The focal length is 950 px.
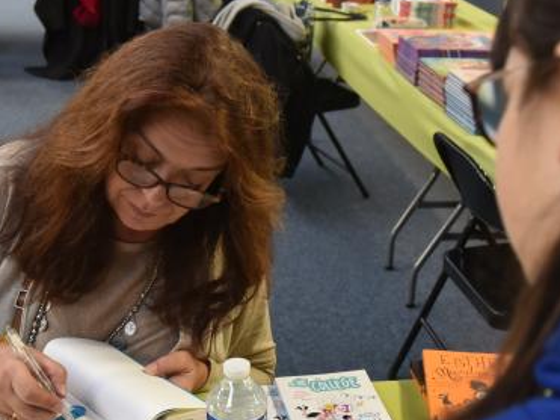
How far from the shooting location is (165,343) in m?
1.48

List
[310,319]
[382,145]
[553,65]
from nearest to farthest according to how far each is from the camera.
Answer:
[553,65], [310,319], [382,145]

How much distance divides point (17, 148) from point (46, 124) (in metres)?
0.06

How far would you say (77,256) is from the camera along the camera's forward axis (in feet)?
4.59

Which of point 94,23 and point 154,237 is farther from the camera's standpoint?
point 94,23

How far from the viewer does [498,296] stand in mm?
2379

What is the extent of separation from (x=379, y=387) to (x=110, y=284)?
17.3 inches

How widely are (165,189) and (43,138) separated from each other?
22 centimetres

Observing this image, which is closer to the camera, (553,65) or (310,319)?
(553,65)

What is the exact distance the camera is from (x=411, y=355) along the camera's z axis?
2.90 metres

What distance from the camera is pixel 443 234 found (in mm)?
2963

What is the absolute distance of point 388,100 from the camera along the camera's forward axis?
3.27 m

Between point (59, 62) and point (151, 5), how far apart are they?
92cm

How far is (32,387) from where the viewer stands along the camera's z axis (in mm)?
1174

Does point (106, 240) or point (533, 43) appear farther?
point (106, 240)

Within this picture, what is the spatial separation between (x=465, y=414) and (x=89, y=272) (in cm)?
90

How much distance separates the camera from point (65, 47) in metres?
5.20

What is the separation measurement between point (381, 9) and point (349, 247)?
1062mm

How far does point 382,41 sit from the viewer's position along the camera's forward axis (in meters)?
3.42

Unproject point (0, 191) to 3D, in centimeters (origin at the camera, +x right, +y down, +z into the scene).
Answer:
(-41, -3, 139)

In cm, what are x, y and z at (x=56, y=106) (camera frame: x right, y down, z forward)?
(-113, -52, 476)

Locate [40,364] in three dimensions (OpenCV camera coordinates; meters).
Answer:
(-0.30, 0.20, 1.21)

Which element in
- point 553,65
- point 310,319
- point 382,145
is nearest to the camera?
point 553,65
